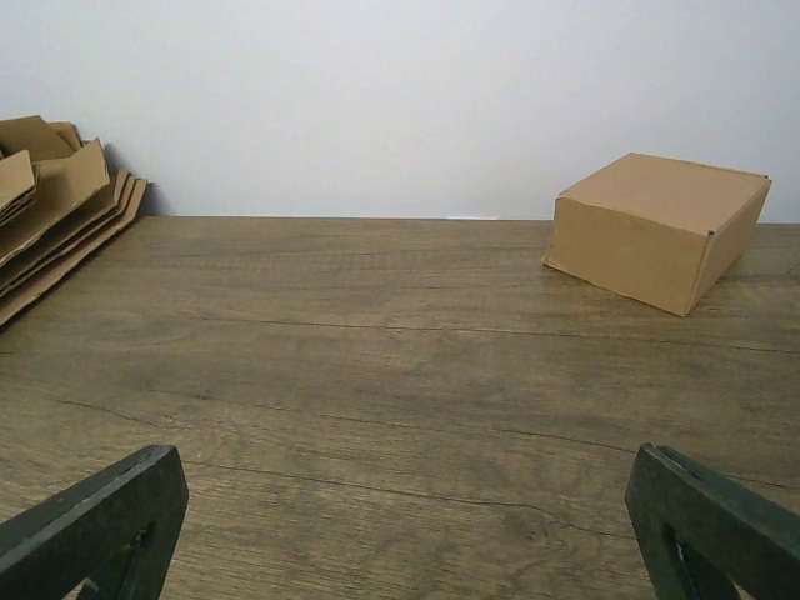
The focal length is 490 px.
Measured at the fingertips, my distance to the plain brown cardboard paper box at (651, 228) is 0.27 m.
